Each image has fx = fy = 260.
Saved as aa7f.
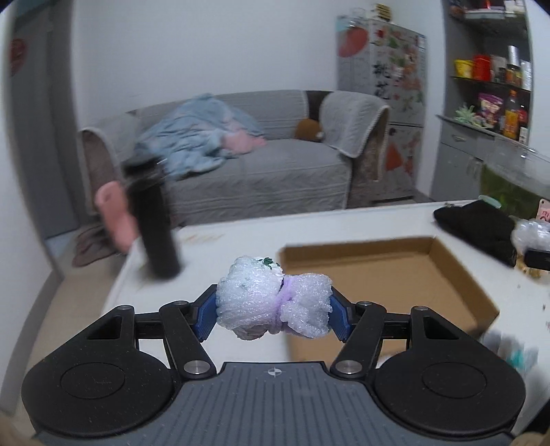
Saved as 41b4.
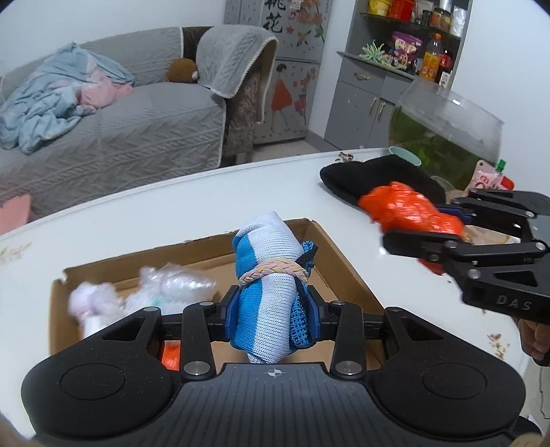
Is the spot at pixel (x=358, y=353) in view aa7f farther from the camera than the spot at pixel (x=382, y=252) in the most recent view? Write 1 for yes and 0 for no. 0
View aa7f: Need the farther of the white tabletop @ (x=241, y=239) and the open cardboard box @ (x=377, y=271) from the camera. the white tabletop
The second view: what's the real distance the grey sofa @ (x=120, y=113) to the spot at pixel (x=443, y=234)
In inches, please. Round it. approximately 46 inches
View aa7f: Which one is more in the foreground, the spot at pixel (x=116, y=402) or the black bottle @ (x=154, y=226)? the spot at pixel (x=116, y=402)
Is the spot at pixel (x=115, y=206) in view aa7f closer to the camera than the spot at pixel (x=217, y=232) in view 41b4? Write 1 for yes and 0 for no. 0
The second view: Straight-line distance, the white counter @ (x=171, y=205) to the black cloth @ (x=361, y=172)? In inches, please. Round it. approximately 13 inches
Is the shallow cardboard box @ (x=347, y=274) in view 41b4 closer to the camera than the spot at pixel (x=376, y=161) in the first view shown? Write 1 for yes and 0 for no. 1
